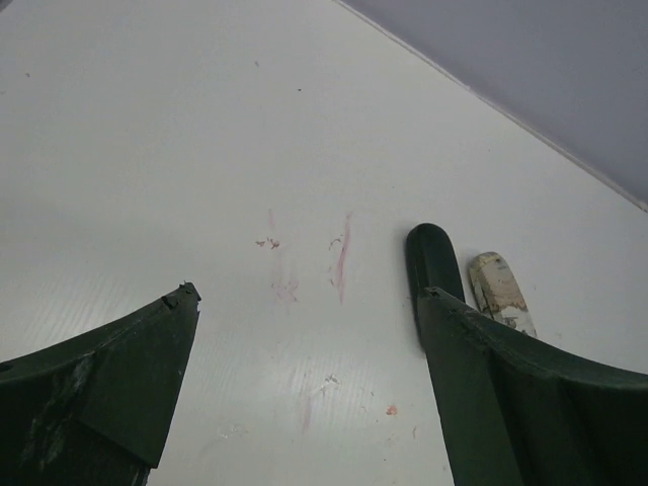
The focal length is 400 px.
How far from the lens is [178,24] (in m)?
0.455

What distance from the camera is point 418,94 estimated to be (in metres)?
0.614

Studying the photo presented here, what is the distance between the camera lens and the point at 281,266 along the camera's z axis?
0.408 metres

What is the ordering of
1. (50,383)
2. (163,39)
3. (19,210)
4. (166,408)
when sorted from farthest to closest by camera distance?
(163,39), (19,210), (166,408), (50,383)

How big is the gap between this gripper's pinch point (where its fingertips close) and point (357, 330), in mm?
284

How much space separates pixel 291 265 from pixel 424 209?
0.218 meters

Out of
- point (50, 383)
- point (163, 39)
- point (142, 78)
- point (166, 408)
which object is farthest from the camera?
point (163, 39)

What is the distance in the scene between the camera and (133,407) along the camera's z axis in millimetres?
99

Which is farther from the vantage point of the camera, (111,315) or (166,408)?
(111,315)

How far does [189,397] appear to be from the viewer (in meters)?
0.328

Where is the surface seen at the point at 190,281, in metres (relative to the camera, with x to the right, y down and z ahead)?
(-0.124, 0.031, 0.361)

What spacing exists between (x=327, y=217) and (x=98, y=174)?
0.232 m

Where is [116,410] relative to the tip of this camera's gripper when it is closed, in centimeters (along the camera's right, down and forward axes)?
(-4.3, 1.9, -5.8)

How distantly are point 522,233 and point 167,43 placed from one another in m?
0.551

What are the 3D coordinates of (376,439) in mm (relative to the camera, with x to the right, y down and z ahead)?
(49, 189, 388)

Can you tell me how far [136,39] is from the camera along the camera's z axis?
1.386 ft

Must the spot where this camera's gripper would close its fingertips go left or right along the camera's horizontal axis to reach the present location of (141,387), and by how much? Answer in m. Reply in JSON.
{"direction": "left", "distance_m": 0.042}

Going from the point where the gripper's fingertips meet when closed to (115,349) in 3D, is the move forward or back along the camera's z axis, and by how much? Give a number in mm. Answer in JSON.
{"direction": "back", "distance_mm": 58}

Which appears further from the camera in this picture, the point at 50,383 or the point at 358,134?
the point at 358,134

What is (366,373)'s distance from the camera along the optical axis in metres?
0.408

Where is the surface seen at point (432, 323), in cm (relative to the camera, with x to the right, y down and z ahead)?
(3.6, 2.6, 13.4)

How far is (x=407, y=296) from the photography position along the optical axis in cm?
46.7

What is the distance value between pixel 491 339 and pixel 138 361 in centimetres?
8.8

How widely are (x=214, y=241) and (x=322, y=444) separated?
0.216 m

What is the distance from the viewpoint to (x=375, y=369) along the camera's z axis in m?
0.415

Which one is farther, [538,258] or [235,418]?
[538,258]

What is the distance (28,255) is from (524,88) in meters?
0.746
